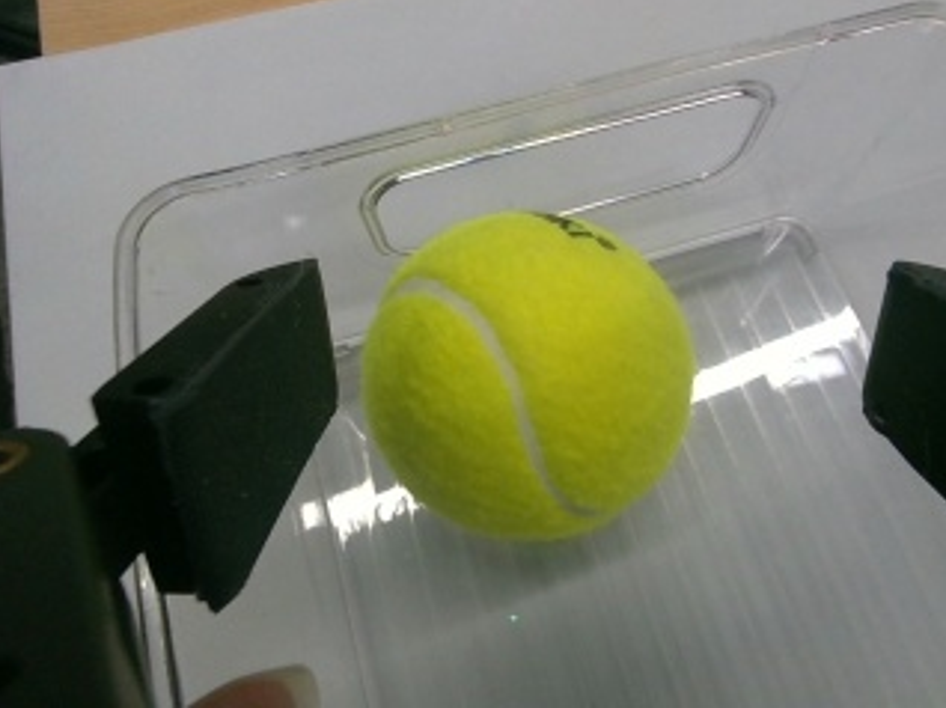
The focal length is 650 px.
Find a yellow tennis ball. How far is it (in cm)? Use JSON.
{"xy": [525, 376], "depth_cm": 10.9}
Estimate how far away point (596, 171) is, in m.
0.192
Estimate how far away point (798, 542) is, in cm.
15.5
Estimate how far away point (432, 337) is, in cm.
11.2
